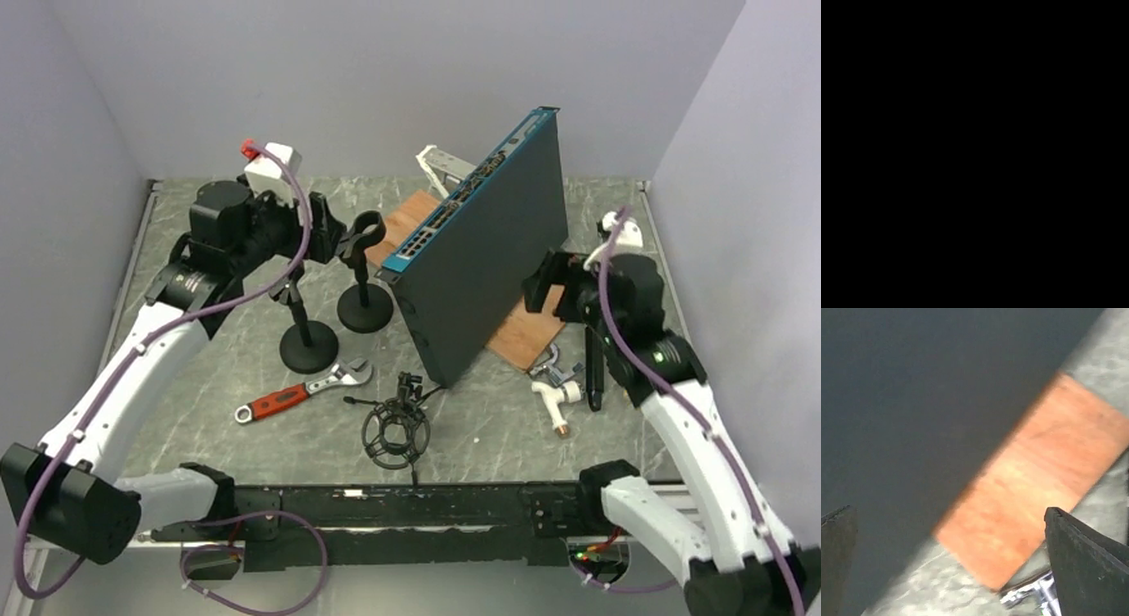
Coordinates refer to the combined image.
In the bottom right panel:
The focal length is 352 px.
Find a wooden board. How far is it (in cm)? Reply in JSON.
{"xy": [986, 527], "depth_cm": 35.9}
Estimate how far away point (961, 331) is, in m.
0.260
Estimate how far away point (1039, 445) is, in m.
0.364
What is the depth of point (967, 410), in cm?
30.6
